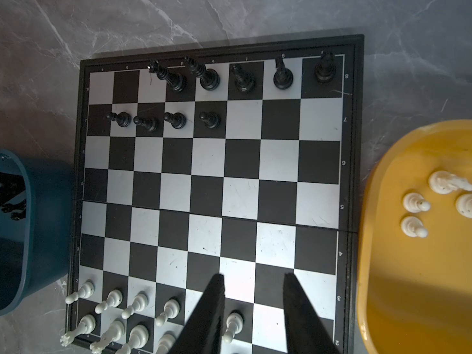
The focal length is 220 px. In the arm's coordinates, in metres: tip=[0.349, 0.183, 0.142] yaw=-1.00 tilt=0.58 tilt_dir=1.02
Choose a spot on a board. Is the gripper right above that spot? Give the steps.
Board: at (215, 181)
Going straight down, the gripper lands at: (282, 225)
Offset right in the picture ~ -0.066 m
Offset up in the picture ~ 0.038 m
Picture right, in the arm's axes = (cos(yaw), sin(yaw)) = (cos(-1.00), sin(-1.00)) = (0.540, -0.841)
Picture up, in the arm's axes = (-sin(yaw), cos(yaw)) = (0.841, 0.540)
Move = offset right * picture right + offset up * picture up = -0.066 * (0.540, -0.841) + 0.038 * (0.841, 0.540) = (-0.004, 0.076) m
Target = tip + move = (0.349, 0.183) + (-0.004, 0.076) = (0.345, 0.259) m
Distance to move = sqrt((-0.004)**2 + 0.076**2) = 0.076 m
Lined up (within 0.02 m)? 0.076 >= 0.02, so no
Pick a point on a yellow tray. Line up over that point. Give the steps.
Yellow tray: at (452, 275)
Going straight down, the gripper lands at: (282, 225)
Offset right in the picture ~ 0.137 m
Offset up in the picture ~ -0.035 m
Picture right, in the arm's axes = (cos(yaw), sin(yaw)) = (cos(-1.00), sin(-1.00)) = (0.540, -0.841)
Picture up, in the arm's axes = (-sin(yaw), cos(yaw)) = (0.841, 0.540)
Move = offset right * picture right + offset up * picture up = 0.137 * (0.540, -0.841) + (-0.035) * (0.841, 0.540) = (0.045, -0.134) m
Target = tip + move = (0.349, 0.183) + (0.045, -0.134) = (0.394, 0.049) m
Distance to move = sqrt(0.045**2 + (-0.134)**2) = 0.141 m
Lined up to begin with (within 0.02 m)? 0.141 >= 0.02, so no
